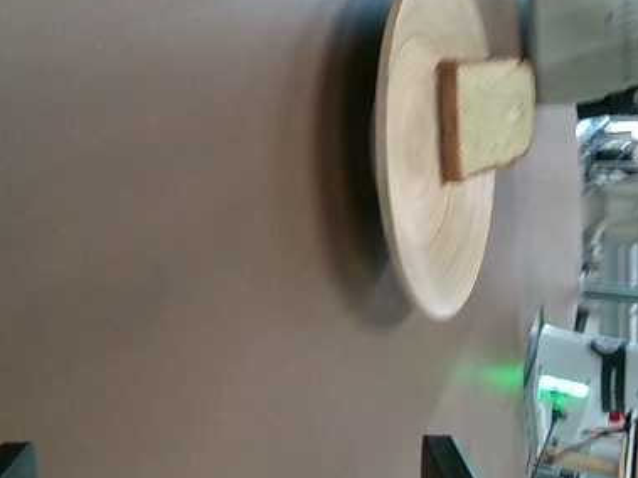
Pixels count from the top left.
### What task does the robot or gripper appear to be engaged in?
It appears to be handling a slice of bread, either having placed it on a plate or preparing to pick it up.

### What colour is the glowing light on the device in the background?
The glowing light is green.

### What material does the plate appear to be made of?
The plate appears to be made of wood.

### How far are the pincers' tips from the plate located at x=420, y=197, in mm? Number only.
441

